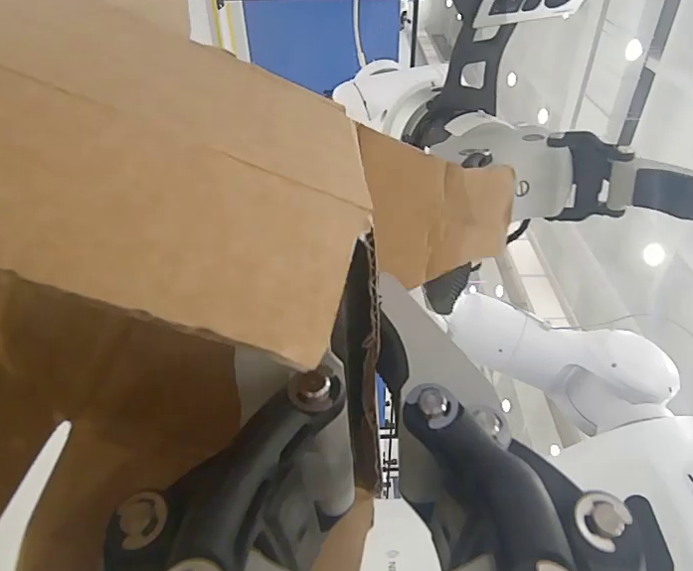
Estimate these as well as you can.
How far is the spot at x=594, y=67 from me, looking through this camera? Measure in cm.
572.0
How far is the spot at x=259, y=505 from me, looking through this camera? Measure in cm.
7.6
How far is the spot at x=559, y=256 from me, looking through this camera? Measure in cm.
601.0
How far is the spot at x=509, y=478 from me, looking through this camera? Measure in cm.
7.4
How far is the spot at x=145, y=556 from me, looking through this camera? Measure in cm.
7.0
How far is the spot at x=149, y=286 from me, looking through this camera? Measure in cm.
6.9
